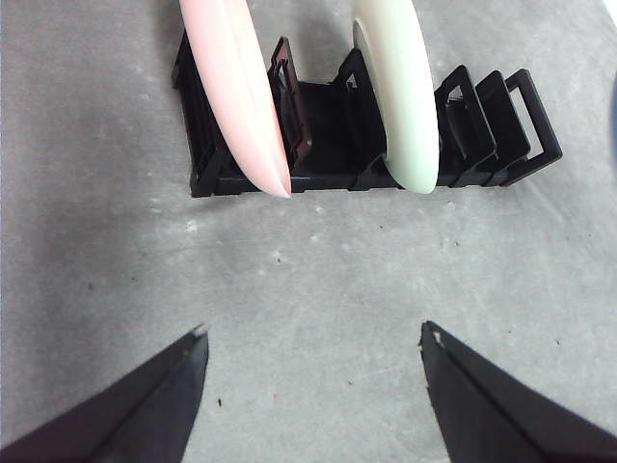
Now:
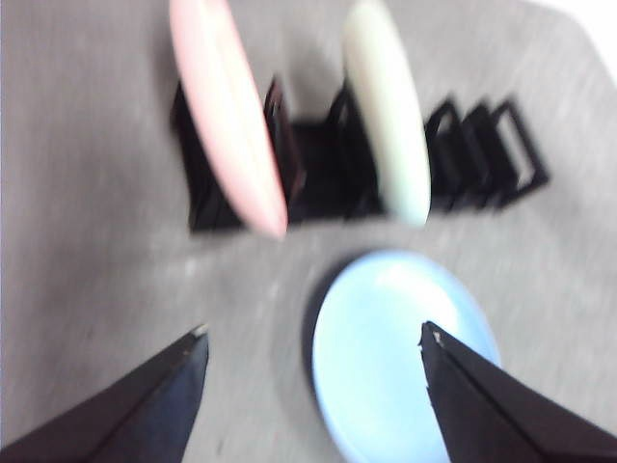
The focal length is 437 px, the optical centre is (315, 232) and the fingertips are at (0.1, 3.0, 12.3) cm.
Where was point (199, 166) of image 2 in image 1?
[202, 127]
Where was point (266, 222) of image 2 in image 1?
[270, 186]
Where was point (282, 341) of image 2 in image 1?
[283, 305]
